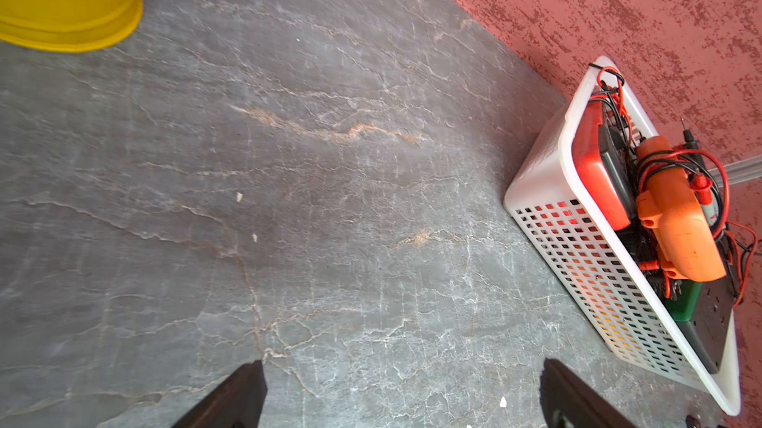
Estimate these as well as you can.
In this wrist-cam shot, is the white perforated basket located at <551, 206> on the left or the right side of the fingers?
right
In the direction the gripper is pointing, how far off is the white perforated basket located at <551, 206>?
7.8 inches
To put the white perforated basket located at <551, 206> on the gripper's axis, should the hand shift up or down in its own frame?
down
